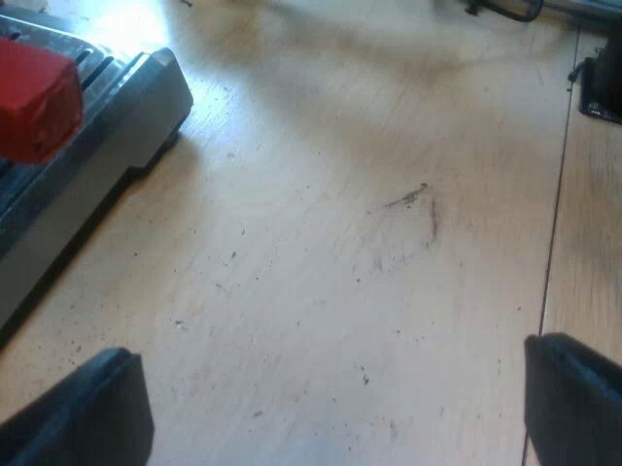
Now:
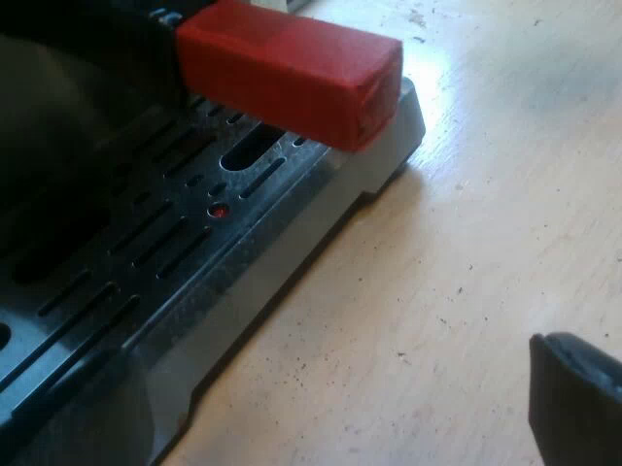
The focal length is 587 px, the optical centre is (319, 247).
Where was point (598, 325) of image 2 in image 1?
[351, 272]
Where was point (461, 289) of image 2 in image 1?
[234, 254]
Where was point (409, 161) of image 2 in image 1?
[181, 131]
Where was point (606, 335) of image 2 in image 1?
[358, 280]
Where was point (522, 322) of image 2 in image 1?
[288, 278]
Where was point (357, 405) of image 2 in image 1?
hidden
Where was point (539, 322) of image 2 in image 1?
[302, 277]
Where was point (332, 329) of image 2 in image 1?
[109, 308]
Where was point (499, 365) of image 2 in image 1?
[268, 320]
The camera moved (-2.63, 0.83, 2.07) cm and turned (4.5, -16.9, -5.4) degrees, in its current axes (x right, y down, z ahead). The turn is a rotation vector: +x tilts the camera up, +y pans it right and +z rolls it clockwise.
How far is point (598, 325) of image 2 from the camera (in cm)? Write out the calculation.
Same point in image 1: (351, 272)
Lens distortion: small
With the camera's turn undone = (351, 272) rotated by (-4.5, 16.9, 5.4) degrees = (529, 333)
Shift in x = 529 - 598 = -69 px
Pixels from centre = 529 - 319 = 210 px
Depth = (focal length · move right - pixels from centre · move ahead) / shift = (587 · (-2.63) - 210 · 2.07) / (-69) = (-1543.81 - 434.7) / (-69) = -1978.51 / (-69) = 28.7 cm
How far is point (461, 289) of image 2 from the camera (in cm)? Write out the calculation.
Same point in image 1: (234, 254)
Lens distortion: small
With the camera's turn undone = (234, 254) rotated by (-4.5, 16.9, 5.4) degrees = (406, 301)
Shift in x = 406 - 461 = -55 px
Pixels from centre = 406 - 319 = 87 px
Depth = (focal length · move right - pixels from centre · move ahead) / shift = (587 · (-2.63) - 87 · 2.07) / (-55) = (-1543.81 - 180.09) / (-55) = -1723.9 / (-55) = 31.3 cm
